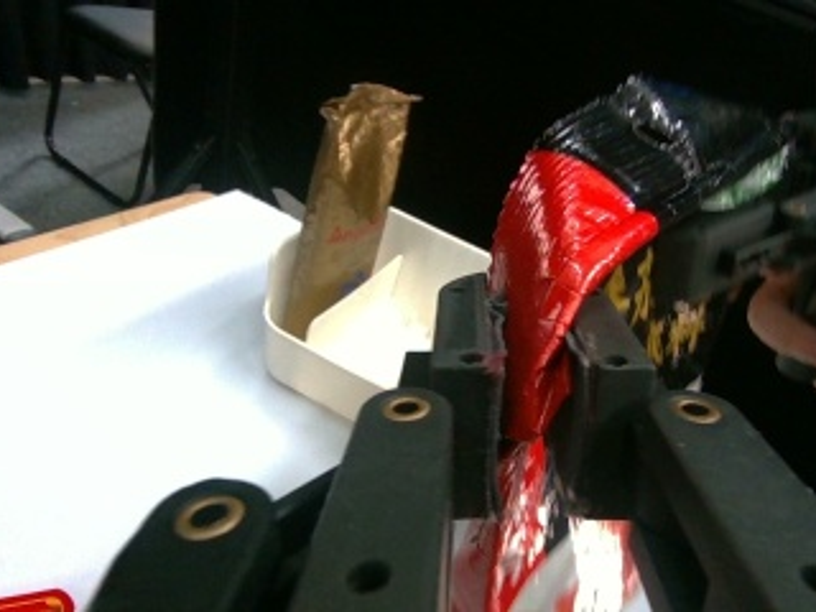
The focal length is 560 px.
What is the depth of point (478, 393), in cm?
7.2
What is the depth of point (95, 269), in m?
0.408
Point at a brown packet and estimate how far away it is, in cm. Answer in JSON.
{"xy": [355, 172], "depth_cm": 34.3}
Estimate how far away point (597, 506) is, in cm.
7.7
